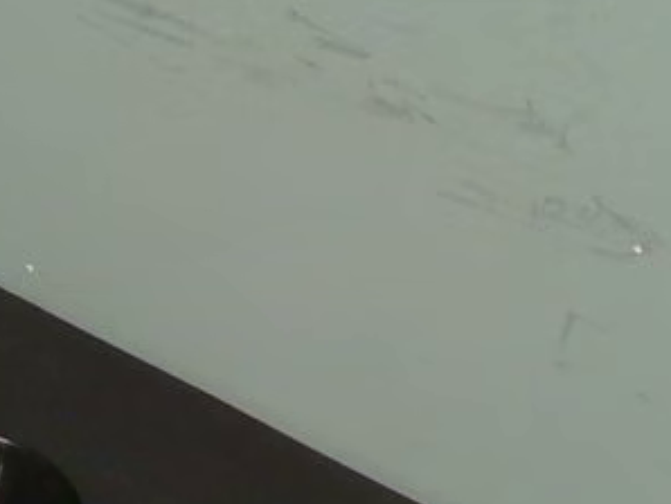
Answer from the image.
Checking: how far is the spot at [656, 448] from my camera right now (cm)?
42.5

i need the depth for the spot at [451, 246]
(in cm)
42.4

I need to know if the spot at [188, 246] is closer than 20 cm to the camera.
no

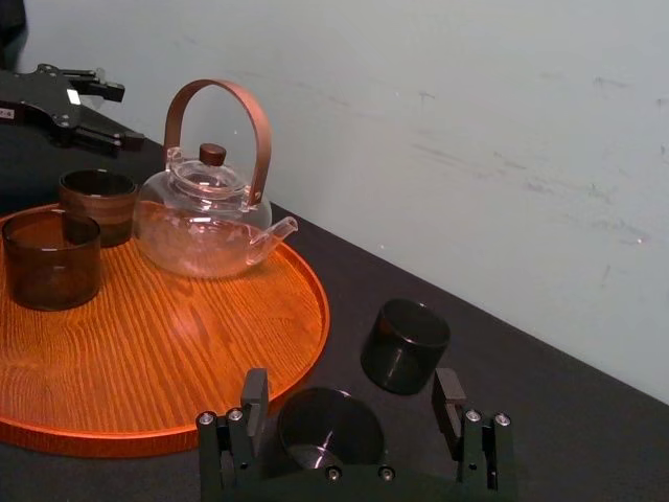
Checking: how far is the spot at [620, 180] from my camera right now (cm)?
45.3

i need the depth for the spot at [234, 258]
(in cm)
41.8

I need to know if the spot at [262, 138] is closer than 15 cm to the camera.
no

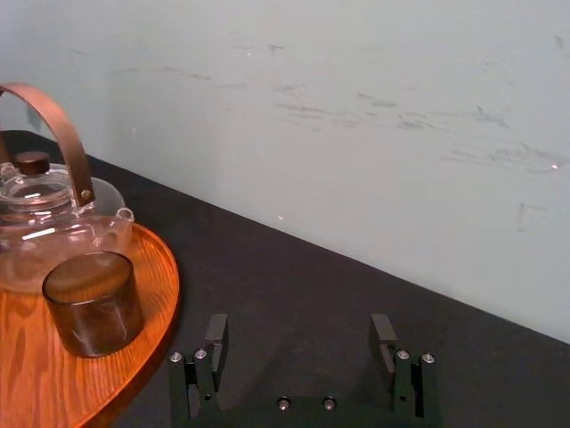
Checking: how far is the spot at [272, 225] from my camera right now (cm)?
50.7

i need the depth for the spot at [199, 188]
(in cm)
56.2

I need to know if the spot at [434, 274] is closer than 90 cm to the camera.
yes

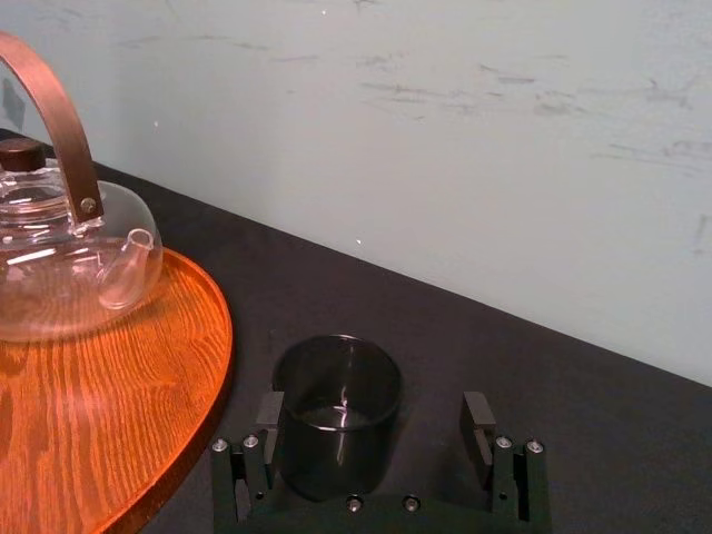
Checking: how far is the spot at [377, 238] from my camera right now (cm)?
44.8

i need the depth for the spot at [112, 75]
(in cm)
55.0

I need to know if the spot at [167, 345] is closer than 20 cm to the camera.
no

